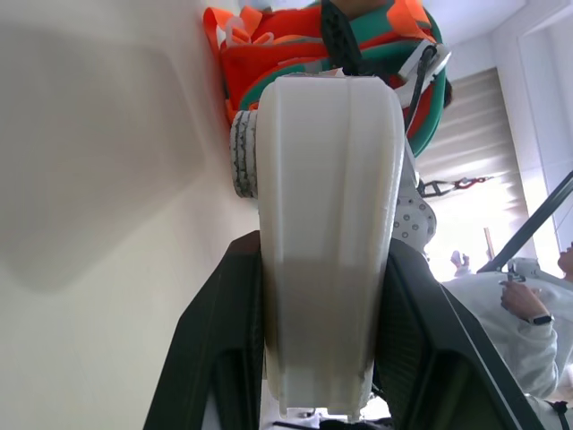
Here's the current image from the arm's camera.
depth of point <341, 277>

70 mm.

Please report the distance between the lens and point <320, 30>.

362 mm.

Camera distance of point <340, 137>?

67 mm.

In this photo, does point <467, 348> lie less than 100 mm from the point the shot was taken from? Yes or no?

Yes.

